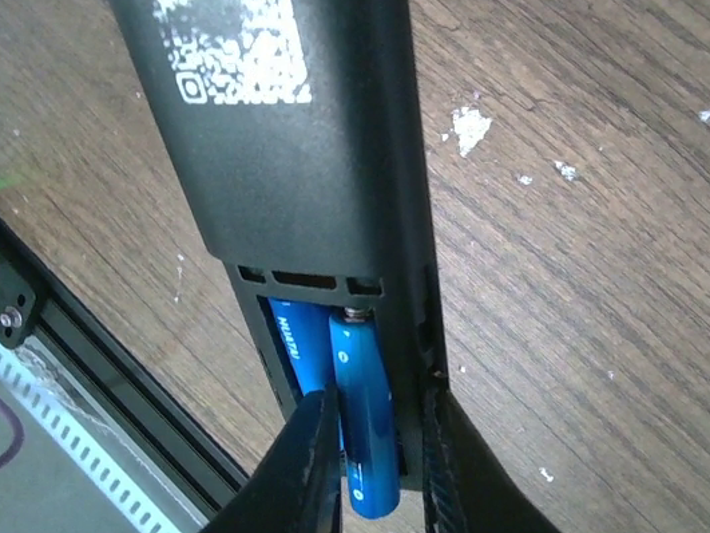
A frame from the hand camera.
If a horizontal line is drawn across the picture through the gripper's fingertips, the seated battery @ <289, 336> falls above it.
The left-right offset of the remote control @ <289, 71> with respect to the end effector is 1.3 centimeters to the left.
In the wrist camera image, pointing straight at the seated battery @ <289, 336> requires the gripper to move up.
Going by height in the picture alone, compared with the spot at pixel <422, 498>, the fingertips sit higher.
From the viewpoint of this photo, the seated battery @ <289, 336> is 9.1 centimeters away.
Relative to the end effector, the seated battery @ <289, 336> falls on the left.
